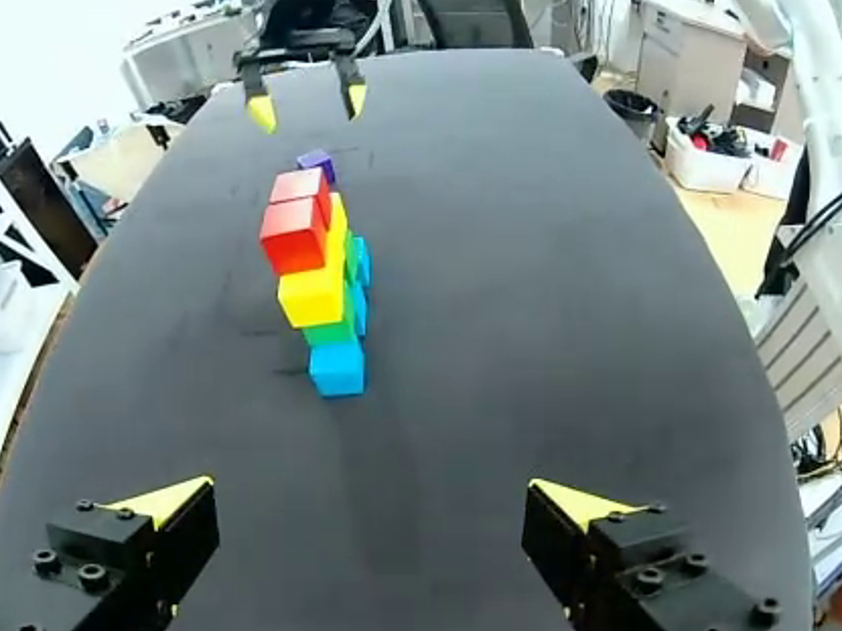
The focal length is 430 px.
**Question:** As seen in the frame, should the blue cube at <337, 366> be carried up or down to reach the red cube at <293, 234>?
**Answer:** Up.

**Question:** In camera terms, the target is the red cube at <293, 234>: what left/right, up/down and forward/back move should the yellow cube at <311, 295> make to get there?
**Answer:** Left 0.8 cm; up 3.1 cm; back 1.3 cm.

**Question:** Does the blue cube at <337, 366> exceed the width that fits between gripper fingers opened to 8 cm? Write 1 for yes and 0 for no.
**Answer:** 0

